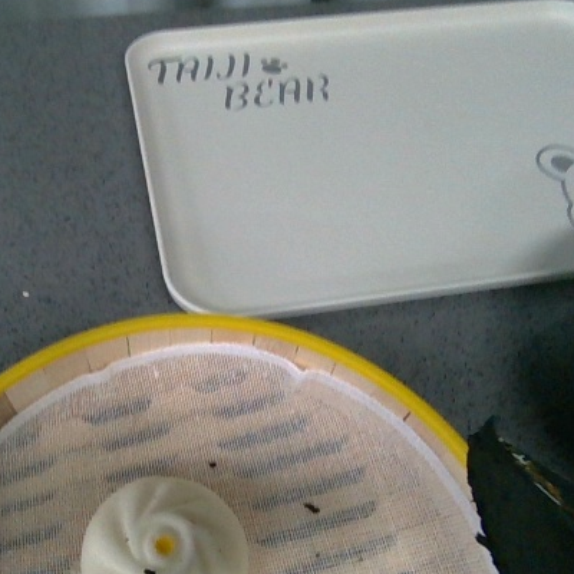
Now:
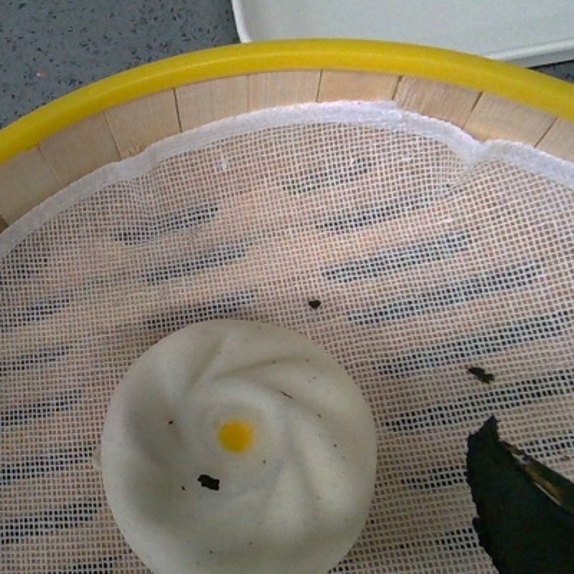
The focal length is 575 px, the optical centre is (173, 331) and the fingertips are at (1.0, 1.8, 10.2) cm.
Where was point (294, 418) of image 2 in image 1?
[197, 535]
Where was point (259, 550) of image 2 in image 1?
out of view
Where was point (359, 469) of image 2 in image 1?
[236, 566]
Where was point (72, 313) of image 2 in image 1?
[56, 471]
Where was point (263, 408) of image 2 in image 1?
[179, 529]
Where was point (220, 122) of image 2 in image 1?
[154, 351]
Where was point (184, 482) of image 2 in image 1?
out of view
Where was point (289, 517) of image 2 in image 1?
out of view
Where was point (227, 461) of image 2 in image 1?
[159, 560]
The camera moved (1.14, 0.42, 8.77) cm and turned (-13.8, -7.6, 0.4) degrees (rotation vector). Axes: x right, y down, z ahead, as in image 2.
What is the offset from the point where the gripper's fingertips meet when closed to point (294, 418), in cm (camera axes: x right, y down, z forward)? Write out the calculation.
In image 1: (197, 535)
Lens distortion: small
Without the rotation = (197, 535) rotated by (13.8, 7.6, -0.4) degrees = (272, 390)
Shift in y = 390 - 418 = -28 px
Pixels from centre = 390 - 331 = 59 px
Depth = (focal length * move down - pixels from centre * move ahead) / shift = (575 * 0.42 - 59 * 8.77) / (-28) = (241.5 - 517.43) / (-28) = -275.93 / (-28) = 9.9 cm
Right of the camera = (x - centre x) * depth / focal length = (294 - 173) * 9.9 / 575 = 2.1 cm
Down from the camera = (y - centre y) * depth / focal length = (418 - 331) * 9.9 / 575 = 1.5 cm
Offset = (right, down, depth) - fingertips = (2.1, 1.5, 9.9) - (1.0, 1.8, 10.2) = (1.1, -0.3, -0.3) cm
Would the fingertips close on that exact spot? yes
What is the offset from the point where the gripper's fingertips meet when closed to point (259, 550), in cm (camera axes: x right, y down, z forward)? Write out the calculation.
In image 1: out of view, so can't triangulate
Depth by eye ≈ 10.2 cm
Right of the camera = (x - centre x) * depth / focal length = (259 - 173) * 10.2 / 575 = 1.5 cm
Down from the camera = (y - centre y) * depth / focal length = (550 - 331) * 10.2 / 575 = 3.9 cm
Offset = (right, down, depth) - fingertips = (1.5, 3.9, 10.2) - (1.0, 1.8, 10.2) = (0.5, 2.1, 0.0) cm
Would the fingertips close on that exact spot? maybe
